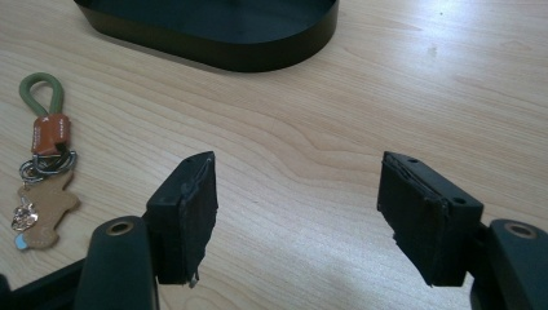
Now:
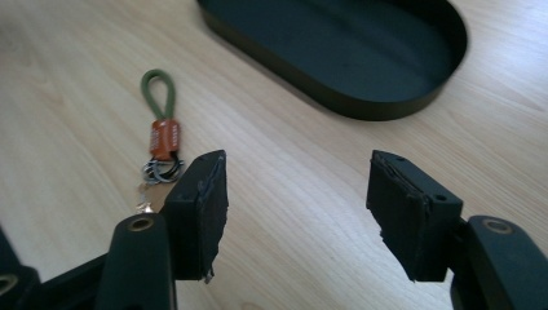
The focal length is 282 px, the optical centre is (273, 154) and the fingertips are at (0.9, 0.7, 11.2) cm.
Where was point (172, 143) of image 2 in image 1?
[58, 135]
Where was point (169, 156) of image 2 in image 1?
[56, 150]
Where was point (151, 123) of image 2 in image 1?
[33, 122]
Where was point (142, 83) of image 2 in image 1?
[22, 87]
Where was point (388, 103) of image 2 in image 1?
[289, 39]
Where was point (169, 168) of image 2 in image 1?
[56, 160]
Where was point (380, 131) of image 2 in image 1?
[284, 76]
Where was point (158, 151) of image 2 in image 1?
[41, 148]
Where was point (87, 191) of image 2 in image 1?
out of view
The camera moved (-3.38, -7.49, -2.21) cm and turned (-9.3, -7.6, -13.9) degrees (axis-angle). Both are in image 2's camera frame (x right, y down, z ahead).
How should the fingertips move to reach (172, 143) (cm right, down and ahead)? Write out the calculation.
Match in image 1: (58, 135)
Lens distortion: small
With the camera's turn undone = (58, 135) rotated by (9.3, 7.6, 13.9) degrees = (121, 47)
Shift in y = 47 - 143 = -96 px
Pixels from centre = 47 - 154 = -107 px
Depth = (focal length * move down - pixels from centre * move ahead) / shift = (282 * (-7.49) - (-107) * (-2.21)) / (-96) = (-2112.18 - 236.47) / (-96) = -2348.65 / (-96) = 24.5 cm
Right of the camera = (x - centre x) * depth / focal length = (172 - 273) * 24.5 / 282 = -8.8 cm
Down from the camera = (y - centre y) * depth / focal length = (143 - 154) * 24.5 / 282 = -1.0 cm
From the fingertips = (right, down, depth) - fingertips = (-8.8, -1.0, 24.5) - (0.9, 0.7, 11.2) = (-9.7, -1.7, 13.3) cm
Between the fingers? no
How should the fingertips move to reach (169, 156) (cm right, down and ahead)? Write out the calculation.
Match in image 1: (56, 150)
Lens distortion: small
With the camera's turn undone = (56, 150) rotated by (9.3, 7.6, 13.9) degrees = (117, 61)
Shift in y = 61 - 156 = -95 px
Pixels from centre = 61 - 154 = -93 px
Depth = (focal length * move down - pixels from centre * move ahead) / shift = (282 * (-7.49) - (-93) * (-2.21)) / (-95) = (-2112.18 - 205.53) / (-95) = -2317.71 / (-95) = 24.4 cm
Right of the camera = (x - centre x) * depth / focal length = (169 - 273) * 24.4 / 282 = -9.0 cm
Down from the camera = (y - centre y) * depth / focal length = (156 - 154) * 24.4 / 282 = 0.2 cm
From the fingertips = (right, down, depth) - fingertips = (-9.0, 0.2, 24.4) - (0.9, 0.7, 11.2) = (-9.9, -0.5, 13.2) cm
Between the fingers? no
